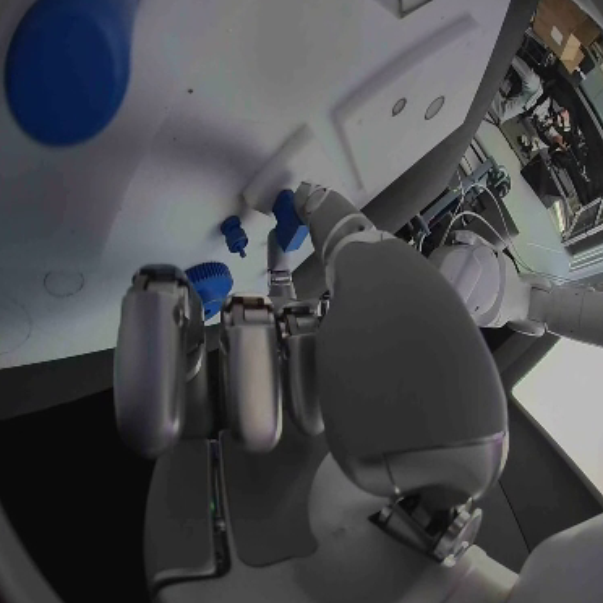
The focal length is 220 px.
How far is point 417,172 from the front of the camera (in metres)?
0.27

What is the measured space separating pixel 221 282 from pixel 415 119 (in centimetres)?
18.6

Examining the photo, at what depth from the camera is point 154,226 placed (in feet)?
0.31

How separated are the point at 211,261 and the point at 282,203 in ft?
0.23

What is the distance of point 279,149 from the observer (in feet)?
0.35

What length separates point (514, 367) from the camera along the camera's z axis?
1.87 meters

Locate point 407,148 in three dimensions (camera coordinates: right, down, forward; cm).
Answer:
(9.9, -11.6, 16.9)

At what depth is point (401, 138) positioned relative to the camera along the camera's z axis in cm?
14.7

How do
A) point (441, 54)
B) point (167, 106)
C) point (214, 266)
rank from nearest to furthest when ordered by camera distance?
point (167, 106), point (441, 54), point (214, 266)

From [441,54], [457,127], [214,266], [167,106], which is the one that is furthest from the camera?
[457,127]

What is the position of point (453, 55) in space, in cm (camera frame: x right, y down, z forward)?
(9.5, -12.7, 8.1)

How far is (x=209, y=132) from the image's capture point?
0.07 metres

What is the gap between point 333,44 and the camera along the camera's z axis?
0.208 ft

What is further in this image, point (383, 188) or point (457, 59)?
point (383, 188)

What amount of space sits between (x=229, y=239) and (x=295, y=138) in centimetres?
6.3

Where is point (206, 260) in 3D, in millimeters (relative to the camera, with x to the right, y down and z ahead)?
(-71, -23, 154)

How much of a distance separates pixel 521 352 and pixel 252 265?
3352mm

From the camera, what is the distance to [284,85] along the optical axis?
73 mm

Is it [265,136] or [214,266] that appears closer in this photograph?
[265,136]

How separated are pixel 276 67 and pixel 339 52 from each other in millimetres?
30

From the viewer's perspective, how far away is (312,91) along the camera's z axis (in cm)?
8.2

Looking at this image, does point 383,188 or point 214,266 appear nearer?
point 214,266
